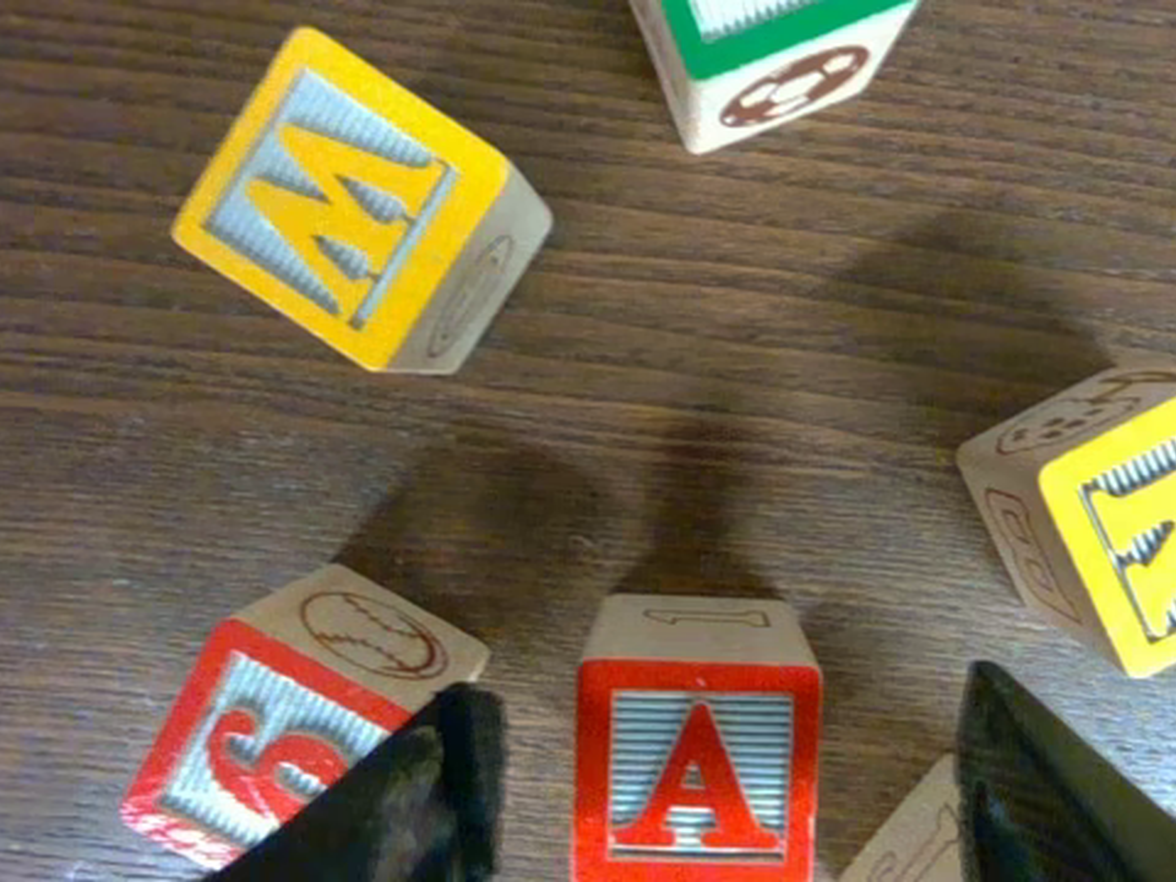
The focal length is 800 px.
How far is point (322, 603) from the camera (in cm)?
11.2
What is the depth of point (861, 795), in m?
0.131
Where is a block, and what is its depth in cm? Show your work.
Location: (361, 211)
Edge pixels: (296, 320), (434, 112)
Span in pixels = sqrt((434 - 296)^2 + (320 - 112)^2) = 250 px
True span ≈ 3.0 cm
Distance from the camera = focal length * true span / span in pixels = 800 * 3.0 / 250 = 9.6 cm
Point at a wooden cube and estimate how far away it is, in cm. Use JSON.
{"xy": [322, 665], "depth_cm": 9.9}
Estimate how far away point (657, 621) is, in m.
0.114
